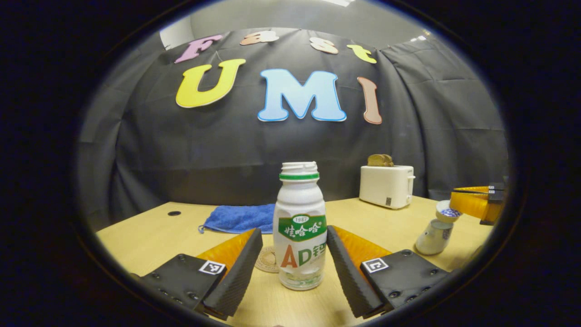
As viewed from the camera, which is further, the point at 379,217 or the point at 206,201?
the point at 206,201

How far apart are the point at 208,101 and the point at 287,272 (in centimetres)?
66.7

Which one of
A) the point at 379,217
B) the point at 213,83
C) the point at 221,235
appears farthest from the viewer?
the point at 213,83

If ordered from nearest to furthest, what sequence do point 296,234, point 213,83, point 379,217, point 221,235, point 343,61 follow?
point 296,234, point 221,235, point 379,217, point 213,83, point 343,61

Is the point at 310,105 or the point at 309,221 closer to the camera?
the point at 309,221

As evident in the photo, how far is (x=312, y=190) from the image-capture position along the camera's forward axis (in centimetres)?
12.4

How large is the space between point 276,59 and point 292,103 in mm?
317

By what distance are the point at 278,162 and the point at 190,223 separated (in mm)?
394

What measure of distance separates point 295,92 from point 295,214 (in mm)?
563

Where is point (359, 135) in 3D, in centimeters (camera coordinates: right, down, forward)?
(31.0, -15.4, 57.7)

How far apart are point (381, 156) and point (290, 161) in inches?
13.93

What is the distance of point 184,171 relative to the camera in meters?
0.490

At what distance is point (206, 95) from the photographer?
0.478 metres

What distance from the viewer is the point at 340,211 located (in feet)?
1.501

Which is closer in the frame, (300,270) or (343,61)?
(300,270)

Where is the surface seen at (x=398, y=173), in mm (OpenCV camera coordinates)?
(359, 31, 377)

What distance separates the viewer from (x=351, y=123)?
56.8 centimetres

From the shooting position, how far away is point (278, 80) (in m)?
0.515

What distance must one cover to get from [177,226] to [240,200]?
27.7 centimetres

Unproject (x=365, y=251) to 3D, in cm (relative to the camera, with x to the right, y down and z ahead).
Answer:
(5.8, 7.7, 8.2)

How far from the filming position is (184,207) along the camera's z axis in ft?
1.518

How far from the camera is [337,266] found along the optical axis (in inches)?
3.33

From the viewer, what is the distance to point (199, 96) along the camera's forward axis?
18.67 inches
